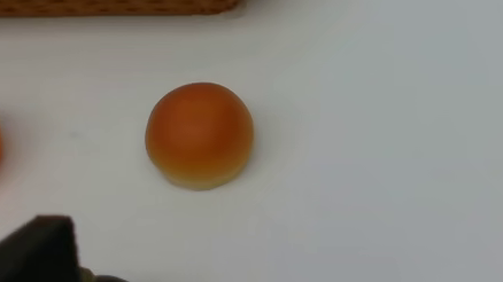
<question>Quick check: width of the peach? Measure in centimetres. Roughly is fine. Write numbers in words.</question>
<answer>seven centimetres</answer>
<question>How far away does the peach sit from the point where this was shot? Measure in centimetres. Roughly is fine. Write numbers in words.</question>
<answer>forty-one centimetres</answer>
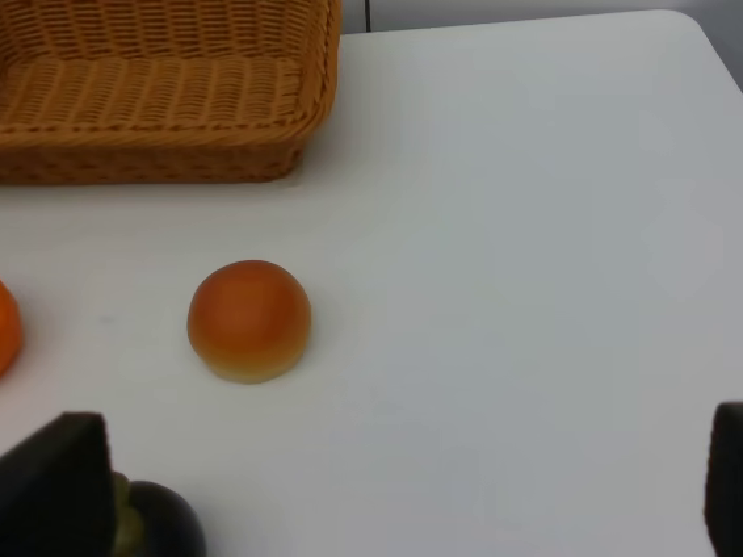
<question>How far away does the tan basket sit from the point where this was shot? Measure in centimetres. Roughly is fine. Write numbers in words.</question>
<answer>fifty-two centimetres</answer>
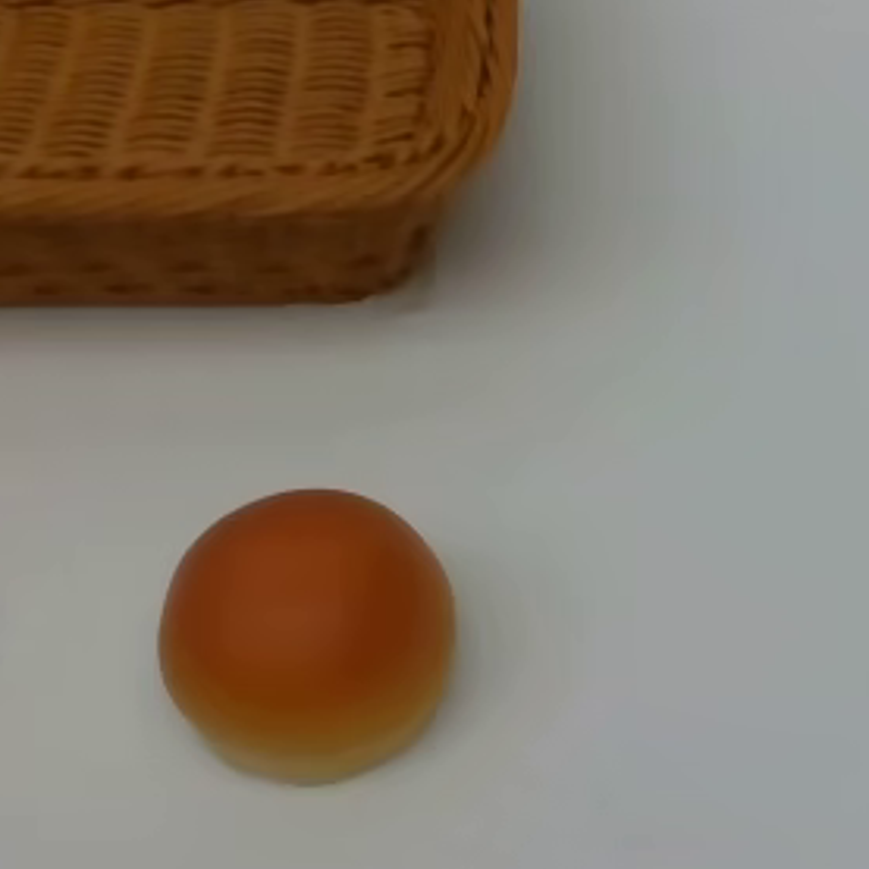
<question>How far away does the peach sit from the point where this was shot? Measure in centimetres. Roughly is fine. Write numbers in words.</question>
<answer>forty-one centimetres</answer>
